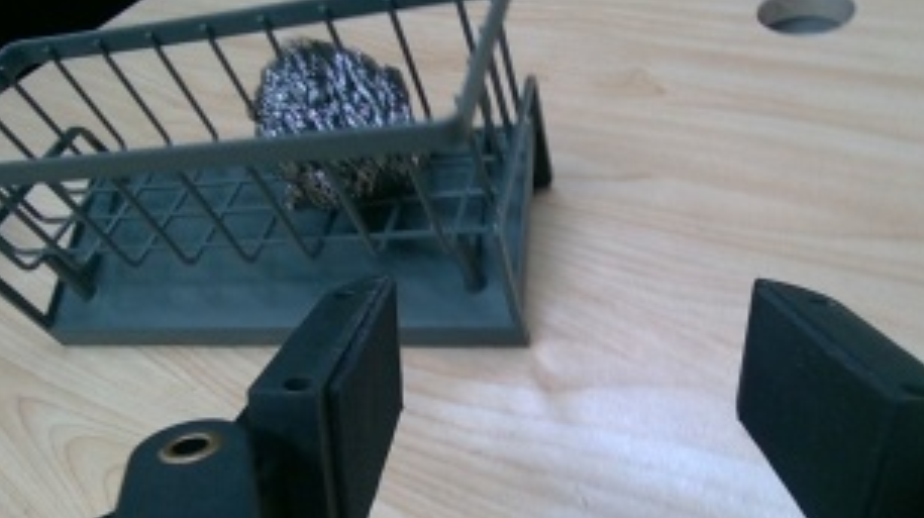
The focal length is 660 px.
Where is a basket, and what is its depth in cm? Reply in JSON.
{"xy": [95, 159], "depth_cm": 20.9}
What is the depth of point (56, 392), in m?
0.292
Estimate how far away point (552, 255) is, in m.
0.281
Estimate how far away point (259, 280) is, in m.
0.282
